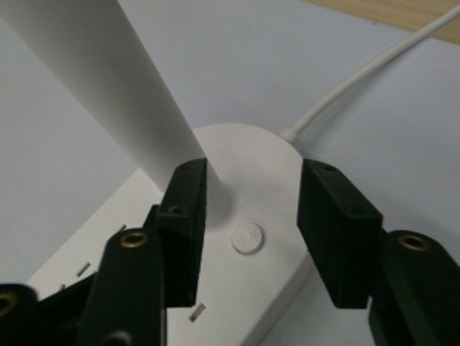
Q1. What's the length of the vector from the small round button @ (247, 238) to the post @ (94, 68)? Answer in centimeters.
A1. Best guess: 9.6 cm.

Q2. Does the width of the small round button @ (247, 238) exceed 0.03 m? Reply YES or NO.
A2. NO

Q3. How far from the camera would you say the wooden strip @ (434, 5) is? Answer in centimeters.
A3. I'd estimate 23.1 cm.

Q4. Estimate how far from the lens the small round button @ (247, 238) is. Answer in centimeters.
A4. Around 14.5 cm.

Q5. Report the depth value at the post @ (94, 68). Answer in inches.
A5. 3.0 in, roughly.

